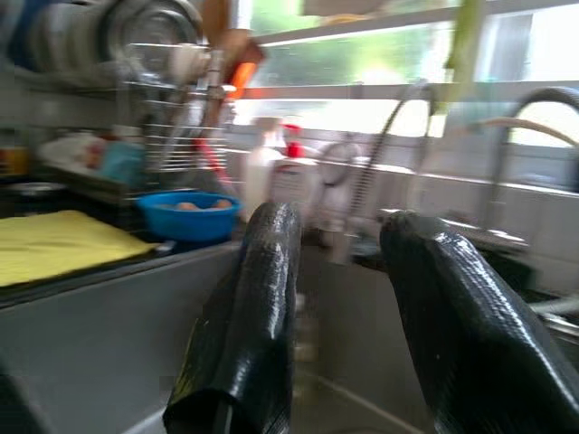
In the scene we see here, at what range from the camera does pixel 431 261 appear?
0.070 metres

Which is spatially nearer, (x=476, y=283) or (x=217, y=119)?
(x=476, y=283)

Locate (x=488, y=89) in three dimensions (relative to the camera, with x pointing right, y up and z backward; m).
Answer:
(0.265, 0.169, -0.483)

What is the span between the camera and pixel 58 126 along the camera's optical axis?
87.0 centimetres

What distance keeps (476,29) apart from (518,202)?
24.1cm

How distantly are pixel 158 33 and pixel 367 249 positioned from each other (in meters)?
0.521

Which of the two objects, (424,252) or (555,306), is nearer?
(424,252)

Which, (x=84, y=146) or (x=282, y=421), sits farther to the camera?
(x=84, y=146)

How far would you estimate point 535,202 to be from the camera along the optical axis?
1.429 ft

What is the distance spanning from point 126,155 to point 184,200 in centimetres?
14.9

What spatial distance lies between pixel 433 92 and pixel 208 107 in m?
0.431

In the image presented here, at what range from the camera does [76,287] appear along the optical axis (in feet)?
1.306

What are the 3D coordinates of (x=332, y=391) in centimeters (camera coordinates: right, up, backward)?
(6.7, -29.0, -59.2)

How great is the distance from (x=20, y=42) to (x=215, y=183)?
1.755 feet

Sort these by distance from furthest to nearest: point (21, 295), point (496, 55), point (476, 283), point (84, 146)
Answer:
point (84, 146) → point (496, 55) → point (21, 295) → point (476, 283)

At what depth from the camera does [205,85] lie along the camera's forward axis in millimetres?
694

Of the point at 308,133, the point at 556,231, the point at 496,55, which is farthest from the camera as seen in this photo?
the point at 308,133

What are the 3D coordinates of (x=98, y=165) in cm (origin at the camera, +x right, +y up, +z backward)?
(-39.6, 10.2, -73.9)

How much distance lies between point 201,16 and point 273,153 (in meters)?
0.279

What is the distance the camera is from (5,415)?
20.7 centimetres

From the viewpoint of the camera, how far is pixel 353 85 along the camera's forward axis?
62.2 cm

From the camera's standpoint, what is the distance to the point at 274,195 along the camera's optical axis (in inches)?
25.11

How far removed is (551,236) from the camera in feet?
1.417
